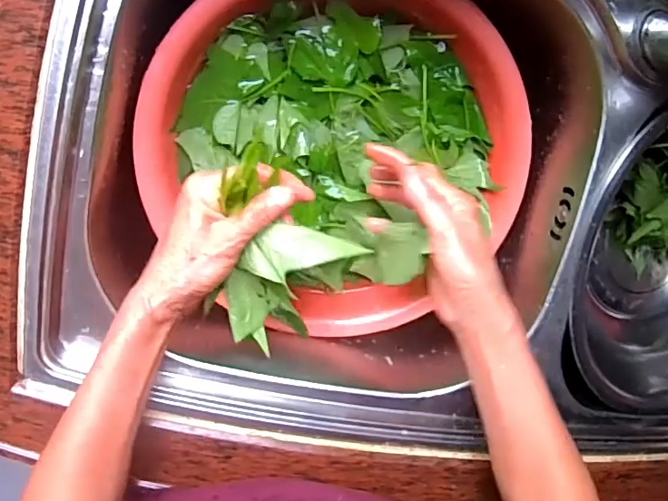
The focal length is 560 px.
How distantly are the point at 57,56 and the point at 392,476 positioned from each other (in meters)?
0.401

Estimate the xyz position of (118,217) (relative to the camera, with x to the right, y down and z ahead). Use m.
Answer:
(-0.174, -0.025, 0.430)

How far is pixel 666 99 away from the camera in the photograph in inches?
14.81

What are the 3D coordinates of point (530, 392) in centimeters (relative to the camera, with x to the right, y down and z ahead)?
(13.4, 9.9, 35.9)

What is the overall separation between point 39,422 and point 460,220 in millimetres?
353

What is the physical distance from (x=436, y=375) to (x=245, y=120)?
277mm

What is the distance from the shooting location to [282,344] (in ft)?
1.619

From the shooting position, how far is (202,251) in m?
0.339

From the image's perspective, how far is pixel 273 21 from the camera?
0.440m

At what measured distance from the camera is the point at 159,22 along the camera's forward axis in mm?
393

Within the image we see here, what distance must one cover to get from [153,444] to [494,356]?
261 millimetres

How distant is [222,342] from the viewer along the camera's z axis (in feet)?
1.491

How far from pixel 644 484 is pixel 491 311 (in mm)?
338

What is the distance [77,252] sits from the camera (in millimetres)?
370

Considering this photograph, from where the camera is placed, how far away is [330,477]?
0.425 meters

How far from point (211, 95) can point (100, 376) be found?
0.852 feet

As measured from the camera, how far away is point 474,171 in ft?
1.618

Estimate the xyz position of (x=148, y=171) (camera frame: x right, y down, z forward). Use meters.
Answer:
(-0.153, -0.064, 0.442)
